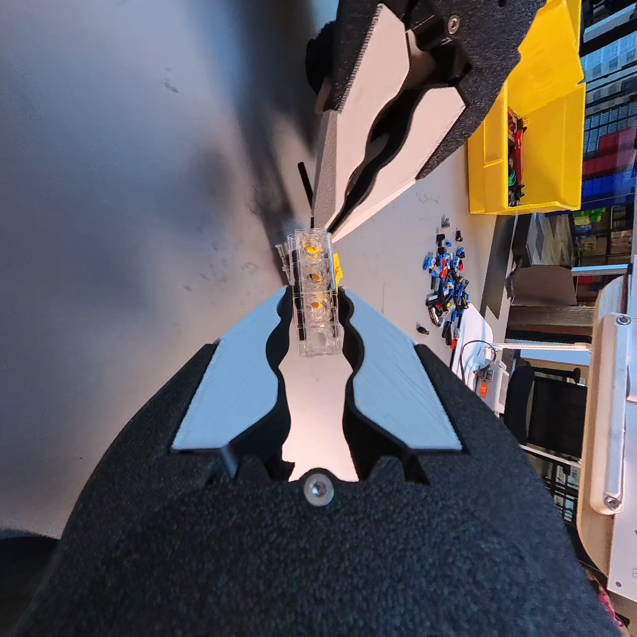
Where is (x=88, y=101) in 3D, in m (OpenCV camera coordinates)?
(-0.098, -0.093, 0.114)

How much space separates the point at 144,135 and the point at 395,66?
0.122 meters

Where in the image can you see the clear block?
(315, 303)

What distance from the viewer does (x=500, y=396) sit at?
1.336ft

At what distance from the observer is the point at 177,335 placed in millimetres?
142

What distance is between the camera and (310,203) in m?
0.195

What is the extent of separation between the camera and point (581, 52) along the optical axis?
228.4 centimetres

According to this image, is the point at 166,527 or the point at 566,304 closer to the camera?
the point at 166,527

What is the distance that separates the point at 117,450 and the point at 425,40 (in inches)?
7.98

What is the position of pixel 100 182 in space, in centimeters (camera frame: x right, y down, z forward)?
(-9.6, -6.0, 11.8)

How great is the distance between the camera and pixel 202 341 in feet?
0.495

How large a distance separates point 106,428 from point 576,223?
23.055 feet

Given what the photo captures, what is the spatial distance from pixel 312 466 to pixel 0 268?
0.210 metres

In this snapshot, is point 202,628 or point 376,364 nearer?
point 202,628

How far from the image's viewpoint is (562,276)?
186.3 cm

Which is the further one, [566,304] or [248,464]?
[566,304]

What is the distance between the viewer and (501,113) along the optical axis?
0.340 metres

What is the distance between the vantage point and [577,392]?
5.679 feet
